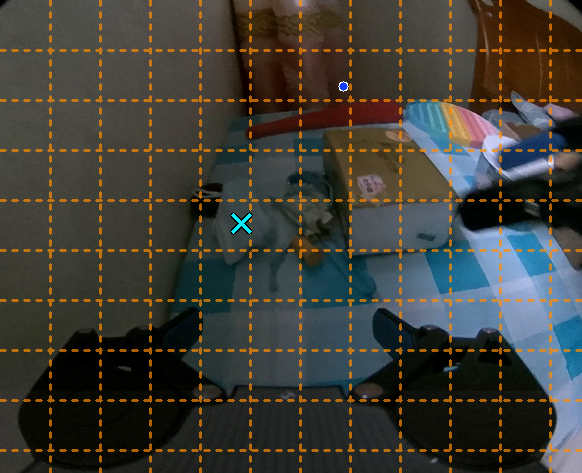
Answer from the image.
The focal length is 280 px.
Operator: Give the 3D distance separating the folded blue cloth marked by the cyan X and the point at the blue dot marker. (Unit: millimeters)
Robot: 551
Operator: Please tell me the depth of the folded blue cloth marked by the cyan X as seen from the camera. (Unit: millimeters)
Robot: 233
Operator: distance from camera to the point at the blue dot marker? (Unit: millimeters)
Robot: 608
